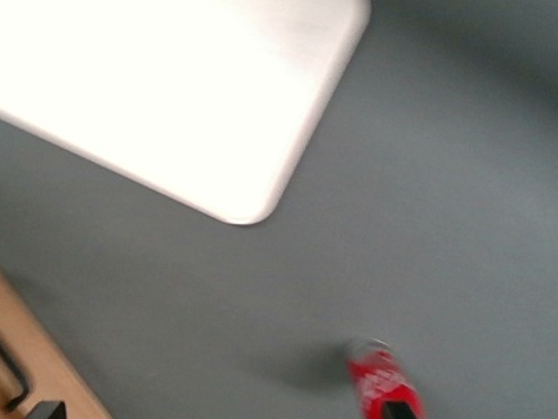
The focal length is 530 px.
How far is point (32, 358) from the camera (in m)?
0.542
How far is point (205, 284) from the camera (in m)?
0.581
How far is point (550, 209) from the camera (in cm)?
56.6
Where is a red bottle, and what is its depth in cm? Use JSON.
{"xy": [380, 380], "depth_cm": 50.8}
